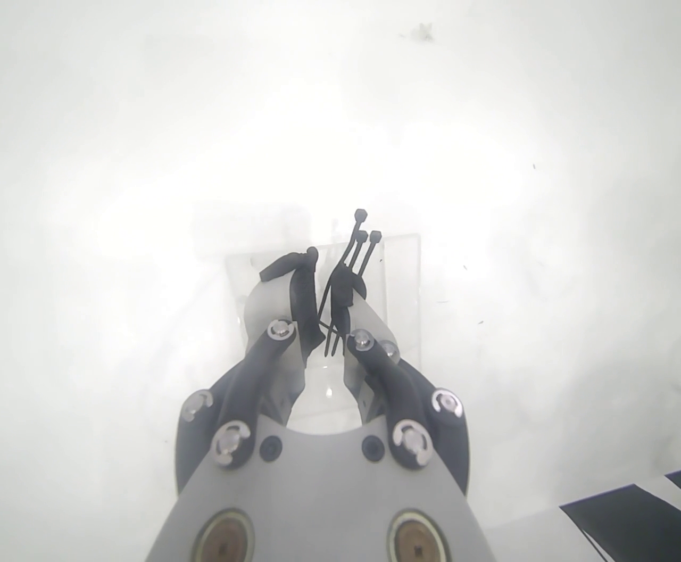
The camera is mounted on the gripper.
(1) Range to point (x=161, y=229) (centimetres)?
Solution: About 14.0 cm from the camera.
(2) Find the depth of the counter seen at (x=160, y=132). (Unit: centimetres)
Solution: Looks like 13.0 cm.
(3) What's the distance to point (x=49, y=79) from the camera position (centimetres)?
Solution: Maybe 12.0 cm.
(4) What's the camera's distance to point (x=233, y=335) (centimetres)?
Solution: 15.8 cm from the camera.
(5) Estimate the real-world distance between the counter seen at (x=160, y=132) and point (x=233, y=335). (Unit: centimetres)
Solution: About 12.4 cm, straight-line.
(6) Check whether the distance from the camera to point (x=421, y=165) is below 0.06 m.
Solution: No
